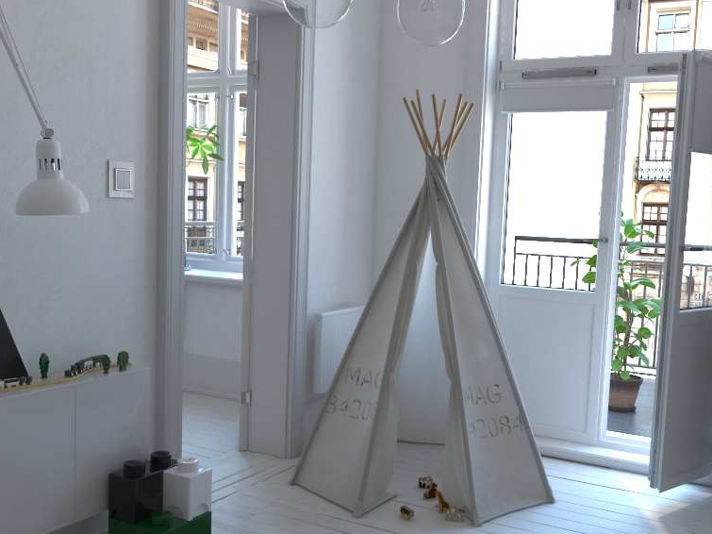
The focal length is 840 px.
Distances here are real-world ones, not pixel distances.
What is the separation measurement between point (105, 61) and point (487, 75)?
2022 millimetres

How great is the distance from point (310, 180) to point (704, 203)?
5.69 ft

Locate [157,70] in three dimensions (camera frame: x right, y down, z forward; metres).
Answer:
(-0.73, -0.72, 3.10)

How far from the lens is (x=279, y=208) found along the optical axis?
389 cm

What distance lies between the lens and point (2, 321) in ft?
8.50

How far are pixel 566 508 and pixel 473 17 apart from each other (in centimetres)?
239

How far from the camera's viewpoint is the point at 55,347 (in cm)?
277

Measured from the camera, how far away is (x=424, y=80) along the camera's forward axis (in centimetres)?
439

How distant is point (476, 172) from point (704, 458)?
1.72m

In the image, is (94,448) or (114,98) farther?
(114,98)

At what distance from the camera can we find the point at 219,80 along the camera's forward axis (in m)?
5.46

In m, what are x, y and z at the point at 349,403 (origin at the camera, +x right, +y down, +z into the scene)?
(-0.03, 0.59, 3.59)

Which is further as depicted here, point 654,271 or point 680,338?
point 654,271

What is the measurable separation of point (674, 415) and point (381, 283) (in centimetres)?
136

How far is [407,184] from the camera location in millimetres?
4462

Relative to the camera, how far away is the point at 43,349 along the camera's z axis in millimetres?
2733

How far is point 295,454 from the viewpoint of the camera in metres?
3.98

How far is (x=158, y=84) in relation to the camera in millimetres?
3107

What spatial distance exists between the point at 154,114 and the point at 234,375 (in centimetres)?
234

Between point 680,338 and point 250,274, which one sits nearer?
point 680,338

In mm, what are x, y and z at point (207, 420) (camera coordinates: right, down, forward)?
(-815, 845, 4598)

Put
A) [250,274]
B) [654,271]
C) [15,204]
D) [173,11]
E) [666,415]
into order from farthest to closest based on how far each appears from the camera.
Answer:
1. [654,271]
2. [250,274]
3. [666,415]
4. [173,11]
5. [15,204]

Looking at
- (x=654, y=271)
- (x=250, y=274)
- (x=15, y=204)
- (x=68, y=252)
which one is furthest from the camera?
(x=654, y=271)
